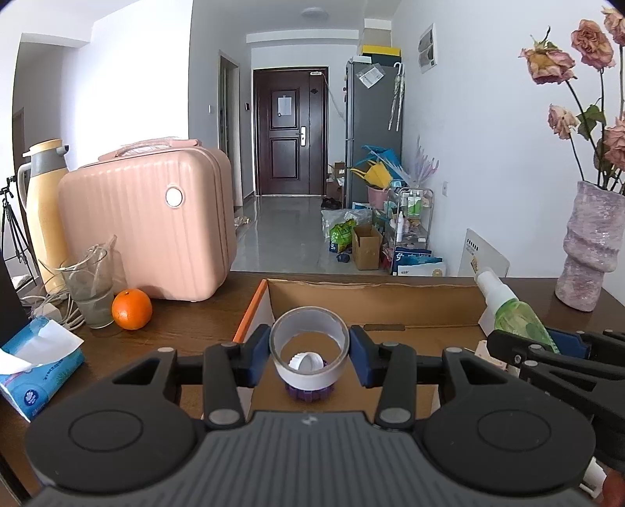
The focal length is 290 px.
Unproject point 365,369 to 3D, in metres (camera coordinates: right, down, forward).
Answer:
(0.020, 0.040, 0.101)

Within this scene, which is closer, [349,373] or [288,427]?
[288,427]

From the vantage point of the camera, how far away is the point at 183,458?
4.3 cm

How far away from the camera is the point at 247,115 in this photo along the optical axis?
4001mm

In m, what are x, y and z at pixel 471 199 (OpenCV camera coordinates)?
(0.832, -0.317, 1.336)

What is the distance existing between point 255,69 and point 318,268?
3560 mm

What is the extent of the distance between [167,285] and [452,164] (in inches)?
66.36

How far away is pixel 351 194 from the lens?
2974mm

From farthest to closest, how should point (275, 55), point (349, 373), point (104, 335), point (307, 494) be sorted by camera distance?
point (275, 55) → point (104, 335) → point (349, 373) → point (307, 494)

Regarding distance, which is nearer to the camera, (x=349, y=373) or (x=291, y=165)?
(x=349, y=373)

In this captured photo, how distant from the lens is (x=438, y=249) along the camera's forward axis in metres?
1.813

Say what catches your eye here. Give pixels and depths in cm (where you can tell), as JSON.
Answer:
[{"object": "clear glass", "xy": [92, 289]}, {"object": "open cardboard box", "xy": [375, 300], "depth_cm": 38.0}, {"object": "worktop", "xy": [188, 332], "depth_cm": 37.8}, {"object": "orange", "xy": [132, 309], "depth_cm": 35.4}, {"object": "pink suitcase", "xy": [152, 222], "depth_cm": 37.4}, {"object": "blue tissue pack", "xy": [35, 363]}]

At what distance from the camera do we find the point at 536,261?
2.654 feet

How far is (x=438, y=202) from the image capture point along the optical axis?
70.54 inches

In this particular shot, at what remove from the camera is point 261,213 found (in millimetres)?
3867

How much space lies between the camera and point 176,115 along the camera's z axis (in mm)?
2232

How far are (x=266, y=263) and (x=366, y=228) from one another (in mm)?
905

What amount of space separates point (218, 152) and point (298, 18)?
13.079ft
